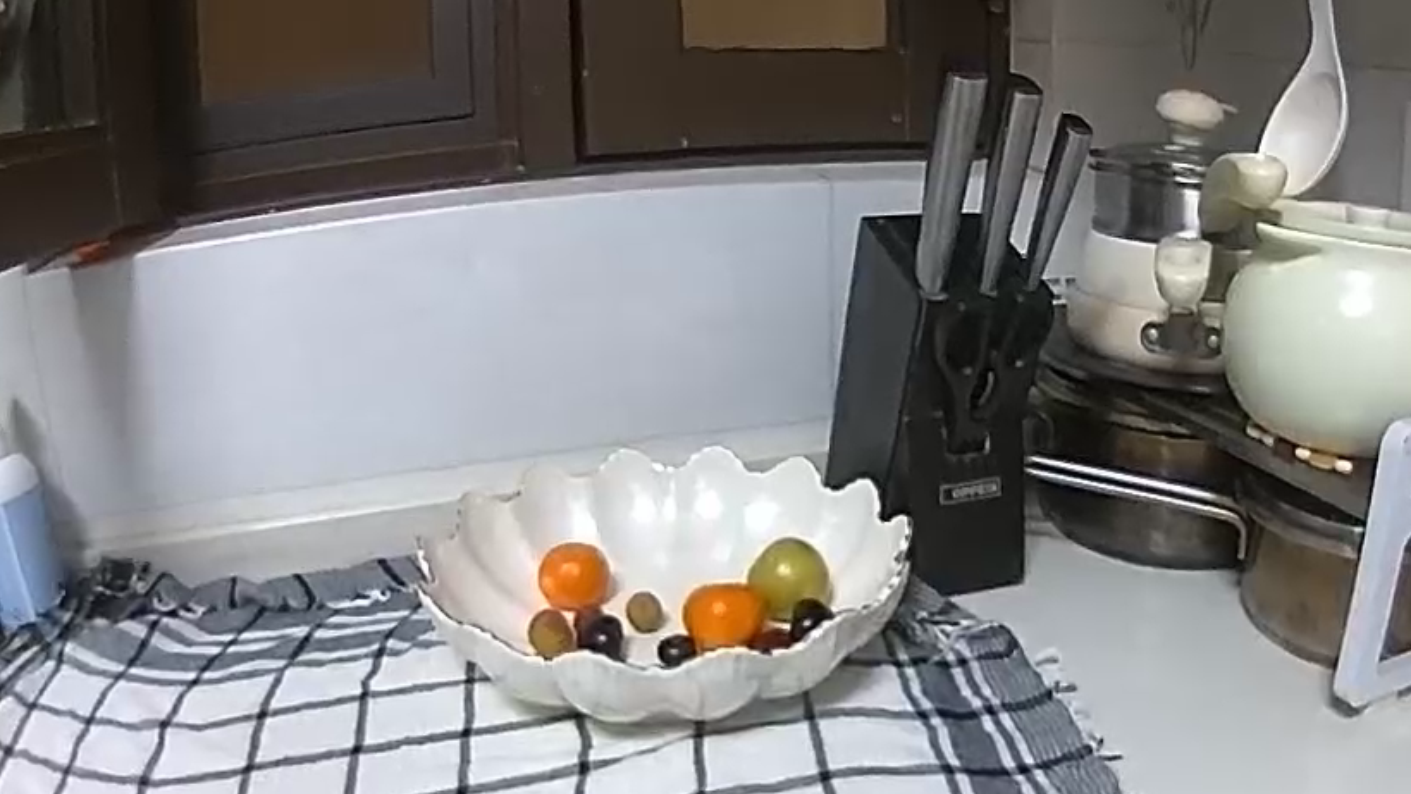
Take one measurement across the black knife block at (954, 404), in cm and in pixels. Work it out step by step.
Actual span ≈ 12.9 cm
Edges: (837, 391), (1027, 413)
Span in the image = sqrt((1027 - 837)^2 + (413 - 391)^2) = 191 px
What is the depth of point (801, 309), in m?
0.779
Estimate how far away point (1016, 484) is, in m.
0.671
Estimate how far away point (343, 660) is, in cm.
59.8
